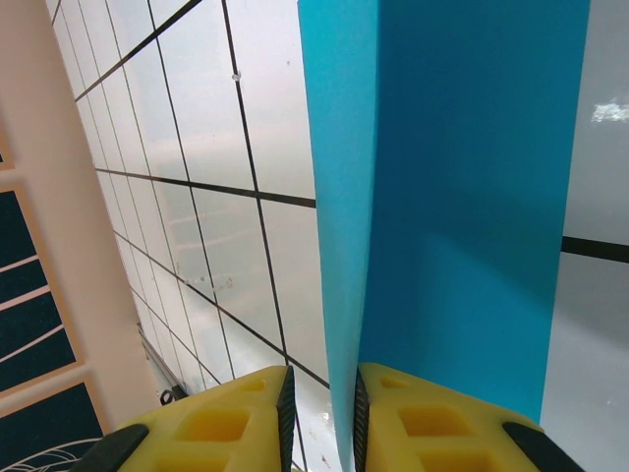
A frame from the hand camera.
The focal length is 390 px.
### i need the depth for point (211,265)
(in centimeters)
I'd say 29.7 centimeters.

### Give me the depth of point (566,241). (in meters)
Depth: 0.092 meters.

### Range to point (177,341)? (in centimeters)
48.0 centimeters or so.

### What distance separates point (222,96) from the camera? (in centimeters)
Around 20.5 centimeters.

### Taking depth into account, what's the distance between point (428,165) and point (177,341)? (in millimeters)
~446 millimeters

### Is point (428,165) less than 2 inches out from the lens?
no

